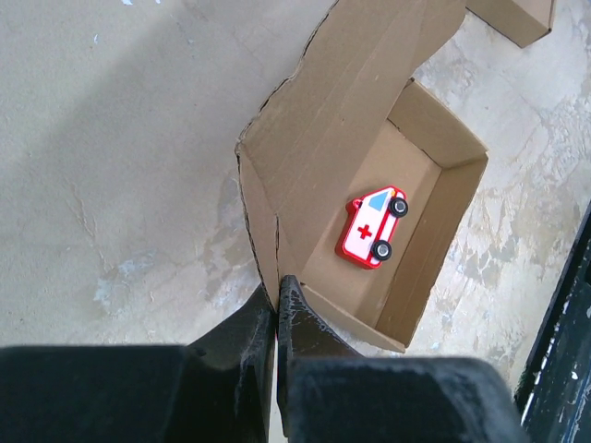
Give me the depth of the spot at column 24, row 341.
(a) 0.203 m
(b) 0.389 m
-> a
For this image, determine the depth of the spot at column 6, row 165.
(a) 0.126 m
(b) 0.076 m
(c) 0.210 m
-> c
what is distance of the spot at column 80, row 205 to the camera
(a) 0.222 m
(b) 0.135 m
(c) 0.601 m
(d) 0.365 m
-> a
